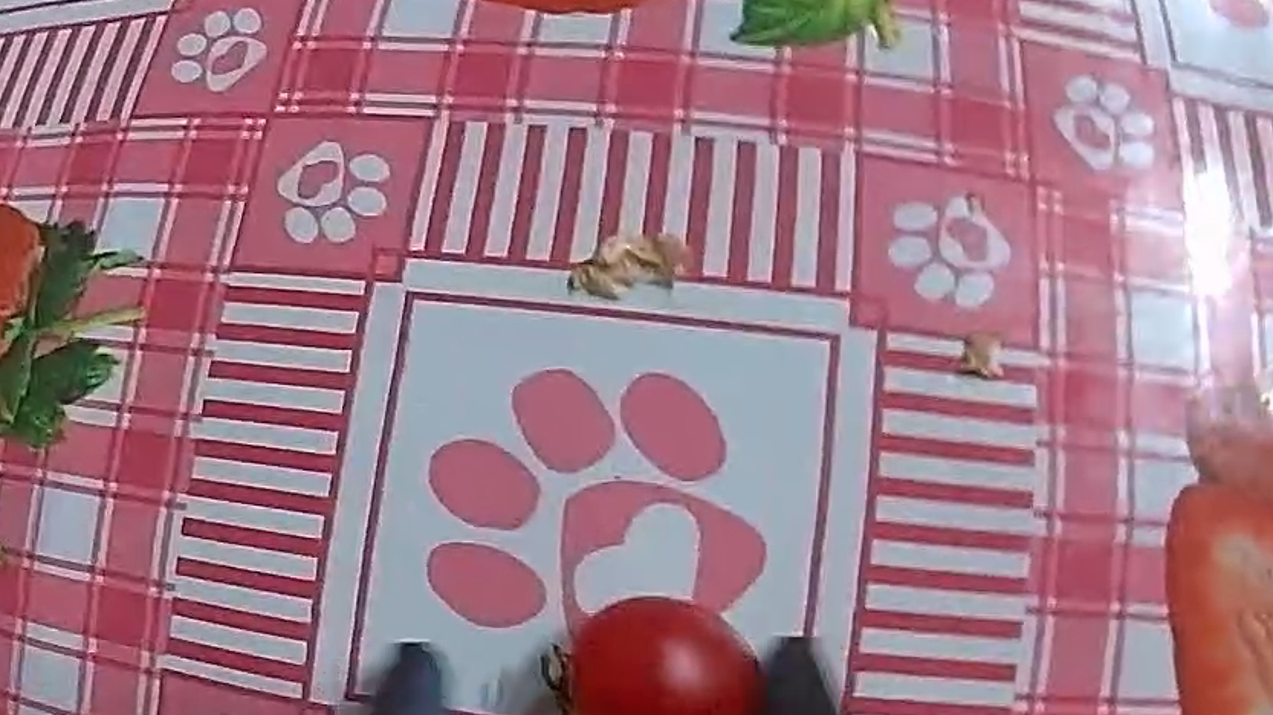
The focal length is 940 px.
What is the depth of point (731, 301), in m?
0.139
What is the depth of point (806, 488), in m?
0.133
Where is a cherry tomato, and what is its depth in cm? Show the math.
Position in the image: (659, 669)
Edges: (567, 683), (758, 683)
Size in the image = 758 - 567 = 191 px
Actual size: about 2.4 cm
Distance = focal length * actual size / size in the image = 940 * 2.4 / 191 = 11.8 cm
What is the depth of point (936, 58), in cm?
14.4
